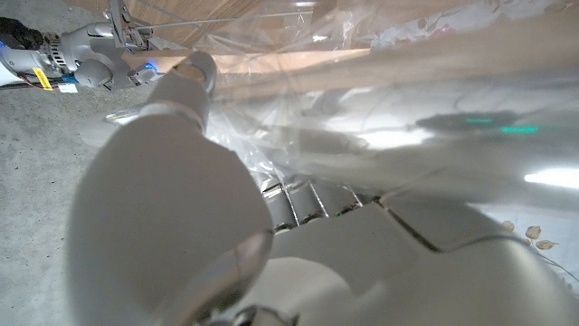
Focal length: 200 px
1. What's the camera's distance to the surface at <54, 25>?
60.3 cm
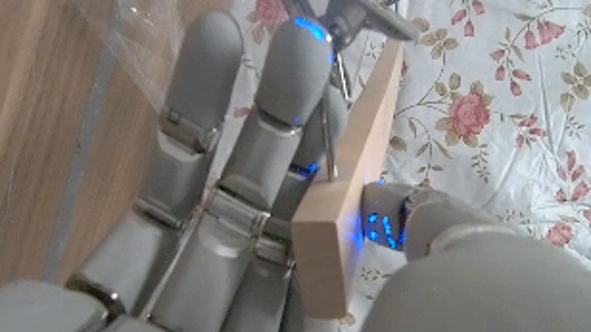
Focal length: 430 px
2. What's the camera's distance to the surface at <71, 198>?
32.5 cm
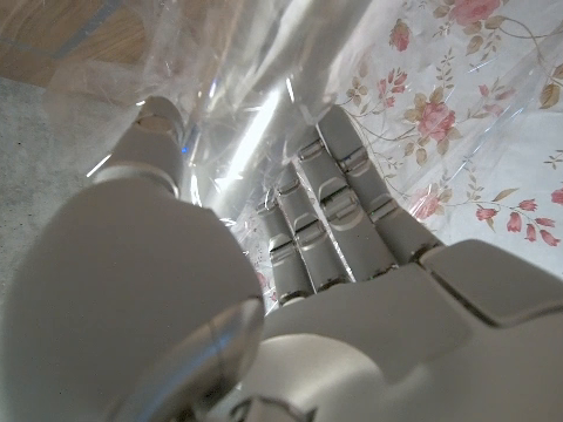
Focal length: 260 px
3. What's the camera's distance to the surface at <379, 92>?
48.5 cm
